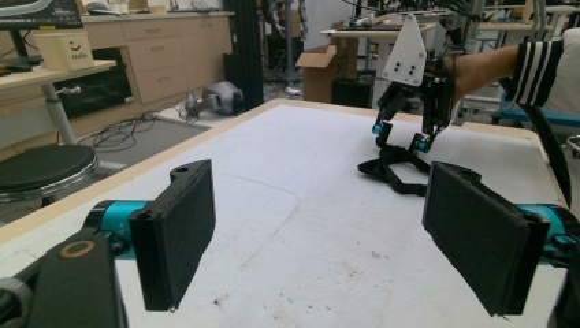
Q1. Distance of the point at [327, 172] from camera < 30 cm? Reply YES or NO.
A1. NO

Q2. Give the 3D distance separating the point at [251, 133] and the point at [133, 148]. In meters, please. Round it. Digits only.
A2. 1.82

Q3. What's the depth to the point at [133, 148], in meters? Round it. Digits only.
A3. 2.07

